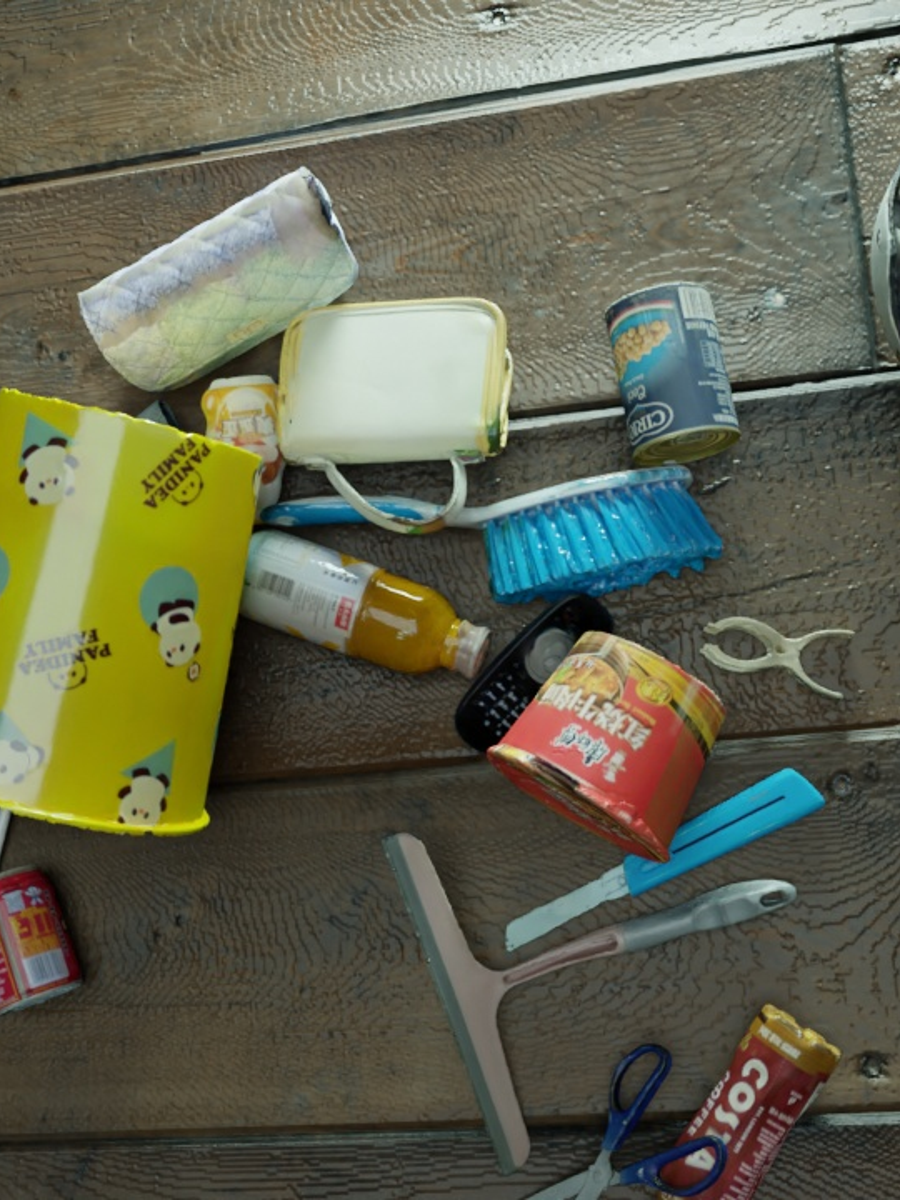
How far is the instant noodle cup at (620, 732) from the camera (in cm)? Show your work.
Opposite edges: (487, 750), (670, 855)
True size across the view ≈ 14.0 cm
Size in the image = sqrt((670 - 487)^2 + (855 - 750)^2) = 211 px
Focal length ≈ 1530 px
Depth = focal length * true size / size in the image = 1530 * 14.0 / 211 = 101.5 cm
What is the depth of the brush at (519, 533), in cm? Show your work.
Opposite edges: (263, 521), (689, 486)
True size across the view ≈ 30.2 cm
Size in the image = sqrt((689 - 263)^2 + (521 - 486)^2) = 427 px
Depth = focal length * true size / size in the image = 1530 * 30.2 / 427 = 108.2 cm
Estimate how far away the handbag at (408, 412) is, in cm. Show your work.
Opposite edges: (277, 415), (508, 416)
True size across the view ≈ 16.5 cm
Size in the image = sqrt((508 - 277)^2 + (416 - 415)^2) = 231 px
Depth = focal length * true size / size in the image = 1530 * 16.5 / 231 = 109.3 cm
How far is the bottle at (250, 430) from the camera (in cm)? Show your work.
Opposite edges: (248, 374), (261, 509)
True size across the view ≈ 10.0 cm
Size in the image = sqrt((261 - 248)^2 + (509 - 374)^2) = 136 px
Depth = focal length * true size / size in the image = 1530 * 10.0 / 136 = 112.5 cm
